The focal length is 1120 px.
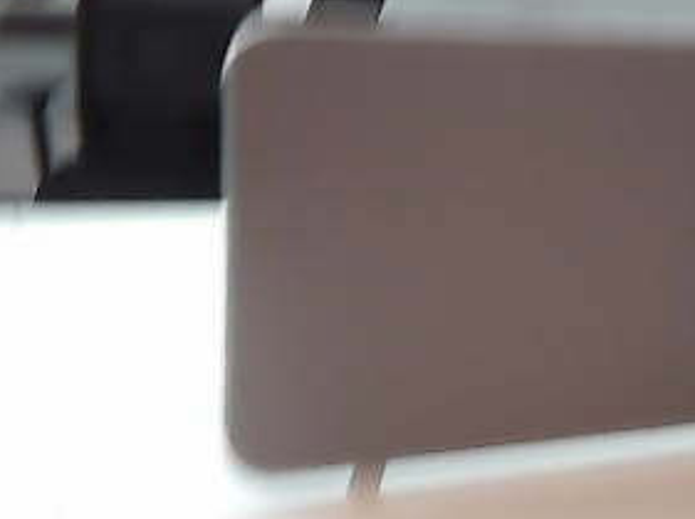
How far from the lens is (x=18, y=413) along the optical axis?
90.3 centimetres

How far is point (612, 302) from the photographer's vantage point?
78.8cm

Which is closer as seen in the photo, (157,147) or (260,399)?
(260,399)

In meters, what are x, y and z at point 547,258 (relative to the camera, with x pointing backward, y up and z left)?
(-0.759, 0.001, -0.137)

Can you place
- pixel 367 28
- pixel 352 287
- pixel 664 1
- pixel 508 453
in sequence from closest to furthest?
pixel 367 28
pixel 352 287
pixel 508 453
pixel 664 1

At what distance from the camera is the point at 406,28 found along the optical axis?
678 mm

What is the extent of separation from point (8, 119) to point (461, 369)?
10.377 ft

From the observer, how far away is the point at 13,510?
0.773 meters

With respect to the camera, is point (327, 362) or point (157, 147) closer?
point (327, 362)

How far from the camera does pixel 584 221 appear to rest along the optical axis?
759mm

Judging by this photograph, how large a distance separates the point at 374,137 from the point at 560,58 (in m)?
0.133

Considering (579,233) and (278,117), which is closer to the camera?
(278,117)

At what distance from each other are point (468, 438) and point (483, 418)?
0.058 feet

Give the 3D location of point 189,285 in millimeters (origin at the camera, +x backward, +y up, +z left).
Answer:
(-1189, -27, 162)

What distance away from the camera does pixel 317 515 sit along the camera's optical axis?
77.4 cm

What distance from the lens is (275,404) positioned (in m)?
0.737

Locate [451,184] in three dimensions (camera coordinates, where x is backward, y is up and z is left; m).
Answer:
(-0.719, 0.049, -0.067)

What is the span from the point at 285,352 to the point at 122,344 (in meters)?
0.353

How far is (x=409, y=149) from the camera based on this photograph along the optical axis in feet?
2.305

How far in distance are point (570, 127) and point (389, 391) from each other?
0.705 feet

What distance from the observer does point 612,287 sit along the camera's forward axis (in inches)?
30.85

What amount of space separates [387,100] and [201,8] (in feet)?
7.419

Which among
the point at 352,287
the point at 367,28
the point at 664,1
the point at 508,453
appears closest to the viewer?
the point at 367,28
